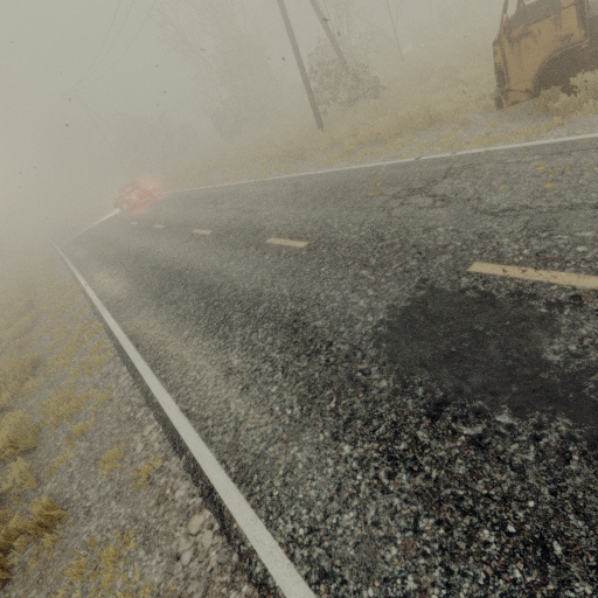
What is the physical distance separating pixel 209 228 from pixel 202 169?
14892 mm

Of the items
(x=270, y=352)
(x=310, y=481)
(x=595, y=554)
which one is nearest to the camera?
(x=595, y=554)

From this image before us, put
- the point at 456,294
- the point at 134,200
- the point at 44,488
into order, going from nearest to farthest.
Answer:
the point at 456,294, the point at 44,488, the point at 134,200

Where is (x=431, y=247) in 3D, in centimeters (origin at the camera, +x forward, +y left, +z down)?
(522, -189, -75)

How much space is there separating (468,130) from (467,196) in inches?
161

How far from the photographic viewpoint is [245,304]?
6.63 m

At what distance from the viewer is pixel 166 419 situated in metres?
5.38

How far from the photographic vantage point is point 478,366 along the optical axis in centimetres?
345

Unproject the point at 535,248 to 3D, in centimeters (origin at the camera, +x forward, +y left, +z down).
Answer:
(422, -274, -60)

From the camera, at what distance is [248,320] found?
6.17m

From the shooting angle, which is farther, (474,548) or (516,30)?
(516,30)

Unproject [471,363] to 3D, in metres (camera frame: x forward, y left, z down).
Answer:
(3.50, -1.62, 0.59)

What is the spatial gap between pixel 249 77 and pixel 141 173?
25803 millimetres

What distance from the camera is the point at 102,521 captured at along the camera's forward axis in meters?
4.67

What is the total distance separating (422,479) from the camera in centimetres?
300

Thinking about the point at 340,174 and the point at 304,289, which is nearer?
the point at 304,289

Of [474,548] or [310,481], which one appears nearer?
[474,548]

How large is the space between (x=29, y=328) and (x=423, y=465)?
586 inches

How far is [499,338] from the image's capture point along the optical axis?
3.56m

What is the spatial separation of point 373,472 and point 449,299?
209 cm

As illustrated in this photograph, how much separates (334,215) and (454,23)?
2525cm

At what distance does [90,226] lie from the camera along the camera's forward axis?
95.6 ft
